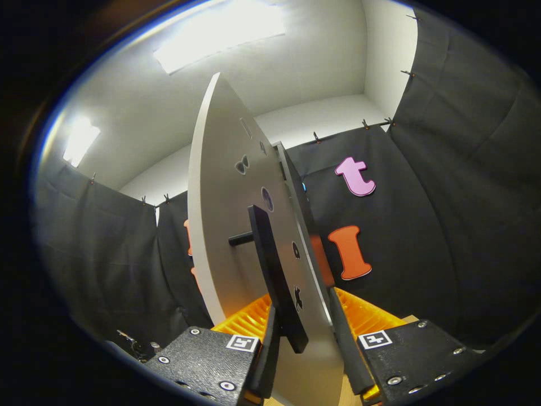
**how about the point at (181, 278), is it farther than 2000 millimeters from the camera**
nope

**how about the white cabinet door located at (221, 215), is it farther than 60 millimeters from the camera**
yep

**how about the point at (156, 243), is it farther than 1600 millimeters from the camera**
nope

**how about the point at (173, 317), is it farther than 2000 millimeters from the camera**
nope

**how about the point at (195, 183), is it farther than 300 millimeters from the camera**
nope

